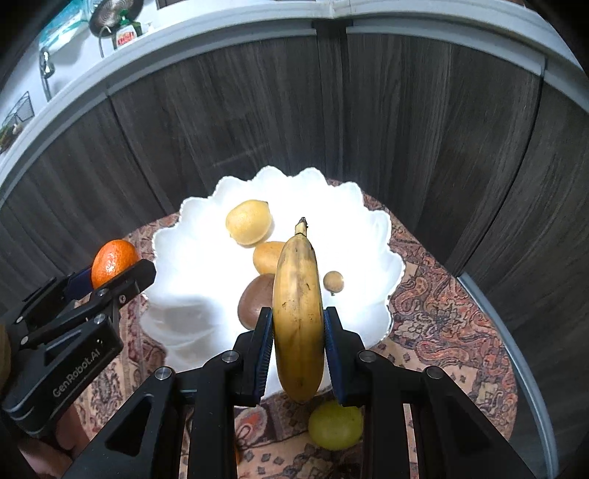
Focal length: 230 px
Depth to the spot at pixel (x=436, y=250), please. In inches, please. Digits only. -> 13.4
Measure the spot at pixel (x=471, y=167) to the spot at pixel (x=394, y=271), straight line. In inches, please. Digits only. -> 7.2
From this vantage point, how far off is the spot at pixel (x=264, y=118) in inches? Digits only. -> 15.3
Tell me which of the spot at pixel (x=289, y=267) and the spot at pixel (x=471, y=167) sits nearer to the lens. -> spot at pixel (x=289, y=267)
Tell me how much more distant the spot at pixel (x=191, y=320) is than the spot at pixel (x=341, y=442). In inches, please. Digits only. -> 3.9
